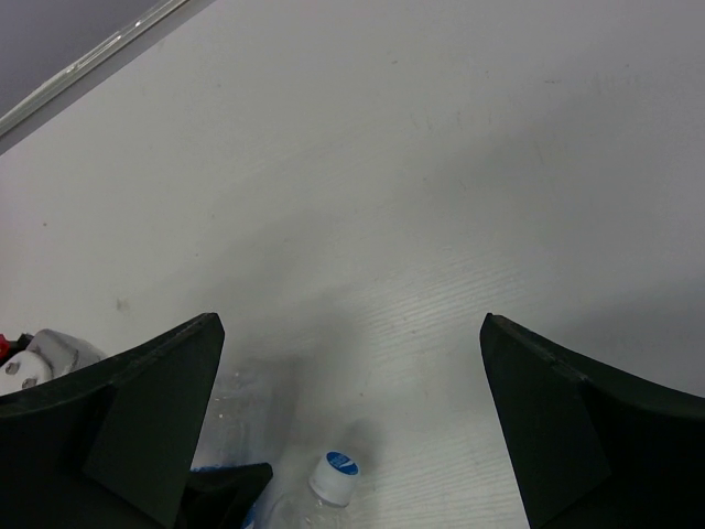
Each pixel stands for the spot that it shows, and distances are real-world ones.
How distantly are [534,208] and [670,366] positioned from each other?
12.5cm

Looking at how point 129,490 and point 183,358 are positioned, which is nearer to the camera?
point 129,490

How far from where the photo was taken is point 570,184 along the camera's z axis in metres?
0.290

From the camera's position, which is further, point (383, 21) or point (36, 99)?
point (36, 99)

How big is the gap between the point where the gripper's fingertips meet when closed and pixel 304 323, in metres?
0.212

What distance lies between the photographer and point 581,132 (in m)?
0.291

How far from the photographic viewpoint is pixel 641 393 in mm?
75

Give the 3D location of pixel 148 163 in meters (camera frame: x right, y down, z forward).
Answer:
(-0.206, -0.102, 0.444)

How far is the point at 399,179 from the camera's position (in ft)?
1.108

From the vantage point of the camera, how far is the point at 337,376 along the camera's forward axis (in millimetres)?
340

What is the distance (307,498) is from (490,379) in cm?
25.9

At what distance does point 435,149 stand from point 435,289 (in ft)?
0.348

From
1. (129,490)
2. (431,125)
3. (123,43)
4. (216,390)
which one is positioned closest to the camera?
(129,490)

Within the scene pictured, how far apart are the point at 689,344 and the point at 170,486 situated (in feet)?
0.947

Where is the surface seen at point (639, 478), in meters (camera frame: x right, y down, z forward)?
(0.043, 0.032, 0.064)

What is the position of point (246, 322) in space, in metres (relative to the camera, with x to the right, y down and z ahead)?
(-0.089, 0.052, 0.378)

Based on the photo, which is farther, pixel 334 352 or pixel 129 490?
pixel 334 352

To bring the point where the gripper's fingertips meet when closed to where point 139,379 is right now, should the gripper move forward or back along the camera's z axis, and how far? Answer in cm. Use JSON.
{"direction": "back", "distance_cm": 5.3}

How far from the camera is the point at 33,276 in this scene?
0.497 metres

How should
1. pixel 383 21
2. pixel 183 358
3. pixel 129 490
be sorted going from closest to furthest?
pixel 129 490 < pixel 183 358 < pixel 383 21

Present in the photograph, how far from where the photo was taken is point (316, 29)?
0.382 metres

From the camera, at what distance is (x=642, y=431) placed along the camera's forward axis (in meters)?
0.062

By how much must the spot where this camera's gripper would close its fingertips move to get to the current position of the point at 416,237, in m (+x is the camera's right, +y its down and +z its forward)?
(0.051, -0.040, 0.178)

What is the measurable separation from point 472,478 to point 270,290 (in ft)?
0.690

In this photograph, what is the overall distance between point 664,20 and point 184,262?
0.415m

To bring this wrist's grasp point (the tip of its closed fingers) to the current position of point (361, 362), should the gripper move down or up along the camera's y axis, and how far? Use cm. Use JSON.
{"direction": "down", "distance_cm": 5.5}

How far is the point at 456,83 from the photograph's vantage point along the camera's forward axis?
1.076ft
